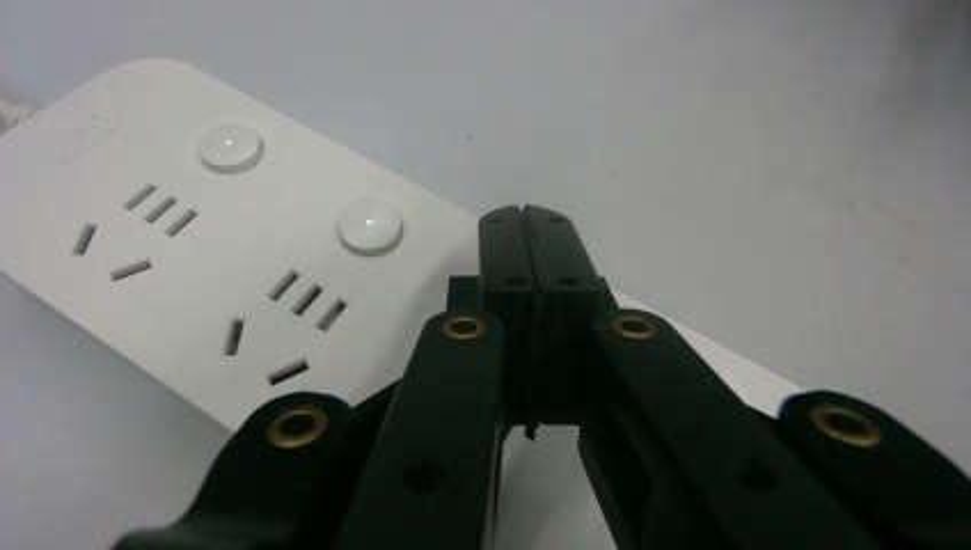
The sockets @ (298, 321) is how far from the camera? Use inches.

The sockets @ (298, 321) sits about 4.0 inches away.

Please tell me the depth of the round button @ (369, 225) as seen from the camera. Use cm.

Close to 11.3 centimetres.

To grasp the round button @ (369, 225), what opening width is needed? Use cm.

That'd be about 1.4 centimetres.

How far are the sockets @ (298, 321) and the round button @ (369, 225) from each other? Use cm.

Looks like 2.6 centimetres.

